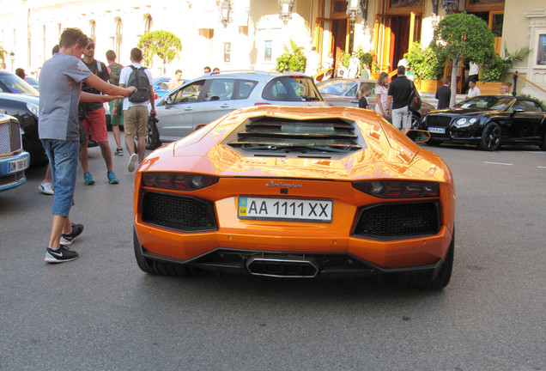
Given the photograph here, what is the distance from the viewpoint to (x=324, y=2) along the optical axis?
3266 centimetres

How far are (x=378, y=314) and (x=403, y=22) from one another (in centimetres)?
2759

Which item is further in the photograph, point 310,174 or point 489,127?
point 489,127

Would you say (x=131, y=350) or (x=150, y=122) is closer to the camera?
(x=131, y=350)

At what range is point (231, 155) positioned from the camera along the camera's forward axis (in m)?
3.78

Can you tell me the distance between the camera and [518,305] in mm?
3871

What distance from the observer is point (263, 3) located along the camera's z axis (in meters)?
34.7

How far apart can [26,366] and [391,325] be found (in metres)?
1.91

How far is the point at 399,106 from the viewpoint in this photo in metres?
13.1

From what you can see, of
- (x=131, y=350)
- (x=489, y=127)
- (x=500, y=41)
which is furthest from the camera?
(x=500, y=41)

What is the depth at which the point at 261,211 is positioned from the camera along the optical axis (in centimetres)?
349

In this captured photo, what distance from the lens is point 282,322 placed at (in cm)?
350

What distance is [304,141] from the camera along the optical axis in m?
4.13

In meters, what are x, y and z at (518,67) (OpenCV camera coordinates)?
(8.95, -4.31, 22.67)

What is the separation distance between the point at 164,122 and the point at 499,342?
9980 mm

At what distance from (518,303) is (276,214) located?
168cm

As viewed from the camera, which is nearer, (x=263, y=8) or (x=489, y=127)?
(x=489, y=127)

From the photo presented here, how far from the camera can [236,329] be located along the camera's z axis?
11.1ft

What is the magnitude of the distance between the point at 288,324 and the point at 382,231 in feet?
2.43

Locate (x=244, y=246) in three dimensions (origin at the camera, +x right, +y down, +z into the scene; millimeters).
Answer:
(-160, 337, 3455)

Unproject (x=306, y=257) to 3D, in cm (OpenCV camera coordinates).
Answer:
(18, 40, 344)

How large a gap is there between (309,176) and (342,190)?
0.19 m

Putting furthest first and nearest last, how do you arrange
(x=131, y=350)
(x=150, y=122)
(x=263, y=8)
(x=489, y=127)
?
(x=263, y=8) > (x=489, y=127) > (x=150, y=122) > (x=131, y=350)
